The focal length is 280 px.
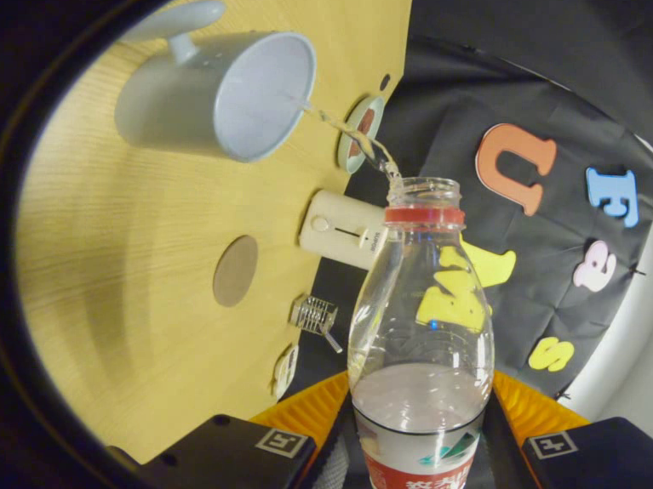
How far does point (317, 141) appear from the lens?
0.469m

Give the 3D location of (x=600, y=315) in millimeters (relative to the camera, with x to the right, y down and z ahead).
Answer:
(1250, 380, 791)

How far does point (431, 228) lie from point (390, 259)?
0.020 metres

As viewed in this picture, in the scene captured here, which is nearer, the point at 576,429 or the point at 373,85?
the point at 576,429

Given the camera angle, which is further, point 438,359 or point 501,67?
point 501,67

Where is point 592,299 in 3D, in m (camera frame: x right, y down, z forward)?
(1.149, 0.276, 0.788)

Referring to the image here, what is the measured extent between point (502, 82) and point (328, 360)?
134.7 cm

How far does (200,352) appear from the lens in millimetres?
352

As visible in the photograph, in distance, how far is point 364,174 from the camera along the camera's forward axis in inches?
32.49

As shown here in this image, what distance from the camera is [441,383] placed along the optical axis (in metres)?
0.078

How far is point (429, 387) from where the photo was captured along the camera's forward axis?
3.11 inches

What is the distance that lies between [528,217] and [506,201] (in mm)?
114

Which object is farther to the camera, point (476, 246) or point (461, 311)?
point (476, 246)

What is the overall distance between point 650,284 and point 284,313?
2.006 m

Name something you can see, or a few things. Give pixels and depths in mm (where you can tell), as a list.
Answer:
- round brown coaster (236, 270): 400 mm
- cup (217, 95)
- small round dish (360, 133)
- wooden counter (149, 355)
- bottle (421, 346): 83 mm
- little wire rack (313, 315)

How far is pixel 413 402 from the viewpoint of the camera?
3.14 inches

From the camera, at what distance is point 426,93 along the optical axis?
0.759 meters

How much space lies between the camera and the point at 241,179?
0.326 m
